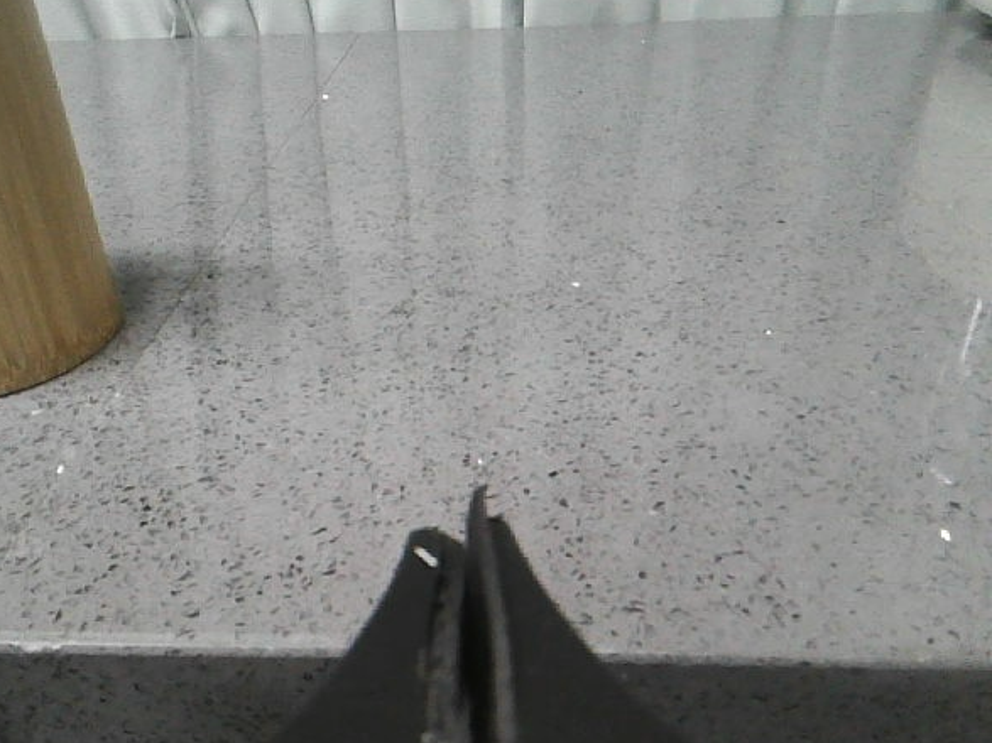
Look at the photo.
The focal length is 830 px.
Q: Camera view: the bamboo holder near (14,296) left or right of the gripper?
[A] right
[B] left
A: B
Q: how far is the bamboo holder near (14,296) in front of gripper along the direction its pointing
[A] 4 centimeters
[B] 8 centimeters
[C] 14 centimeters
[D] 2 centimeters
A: C
